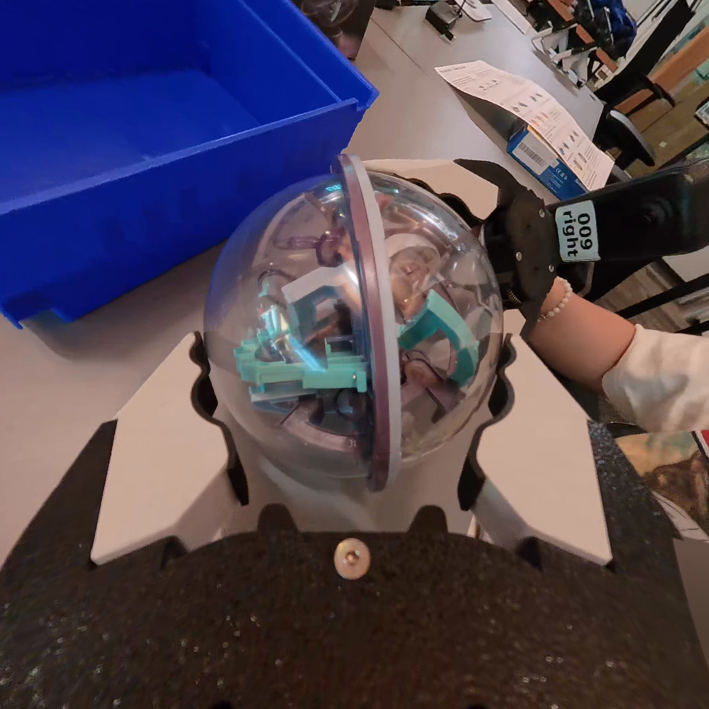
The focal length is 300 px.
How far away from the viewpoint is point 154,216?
16.7cm

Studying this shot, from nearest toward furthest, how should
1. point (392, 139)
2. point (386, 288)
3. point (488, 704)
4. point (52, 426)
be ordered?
1. point (488, 704)
2. point (386, 288)
3. point (52, 426)
4. point (392, 139)

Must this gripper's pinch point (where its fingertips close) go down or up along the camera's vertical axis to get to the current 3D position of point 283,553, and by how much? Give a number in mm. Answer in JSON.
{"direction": "down", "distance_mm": 48}

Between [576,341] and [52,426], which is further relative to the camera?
[576,341]

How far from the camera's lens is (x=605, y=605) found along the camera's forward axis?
0.048 metres

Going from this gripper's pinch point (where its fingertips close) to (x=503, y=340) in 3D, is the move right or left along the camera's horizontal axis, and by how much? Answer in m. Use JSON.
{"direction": "right", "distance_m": 0.063}

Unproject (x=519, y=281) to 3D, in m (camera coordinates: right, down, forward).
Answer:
(0.114, -0.051, 0.206)

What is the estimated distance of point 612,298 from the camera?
2.386 meters

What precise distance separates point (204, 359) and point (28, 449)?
0.131 metres

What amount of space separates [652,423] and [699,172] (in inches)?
11.35

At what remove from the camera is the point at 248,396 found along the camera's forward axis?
11.1 cm

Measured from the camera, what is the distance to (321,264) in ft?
0.349

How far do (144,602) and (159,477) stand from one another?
26mm

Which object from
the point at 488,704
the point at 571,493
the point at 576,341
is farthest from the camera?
the point at 576,341

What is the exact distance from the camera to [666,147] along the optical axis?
12.050 feet

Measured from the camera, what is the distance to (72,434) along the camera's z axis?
16.8cm

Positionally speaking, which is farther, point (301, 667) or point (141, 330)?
point (141, 330)

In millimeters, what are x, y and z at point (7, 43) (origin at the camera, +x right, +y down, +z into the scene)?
(-247, -222, 212)

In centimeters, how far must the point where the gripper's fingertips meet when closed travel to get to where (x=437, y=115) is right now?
57.9

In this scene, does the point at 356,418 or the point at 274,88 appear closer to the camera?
the point at 356,418

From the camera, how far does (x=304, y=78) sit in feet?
0.892

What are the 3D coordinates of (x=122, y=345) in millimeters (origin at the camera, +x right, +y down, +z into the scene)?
(-152, -6, 195)

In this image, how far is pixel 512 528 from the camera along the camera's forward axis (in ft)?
0.200

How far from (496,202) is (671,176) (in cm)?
8.0

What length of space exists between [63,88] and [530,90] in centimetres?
88.4

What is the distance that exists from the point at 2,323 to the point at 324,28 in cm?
49.7

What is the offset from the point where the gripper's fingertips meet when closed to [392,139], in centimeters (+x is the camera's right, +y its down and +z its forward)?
(5.5, -29.8, 27.9)
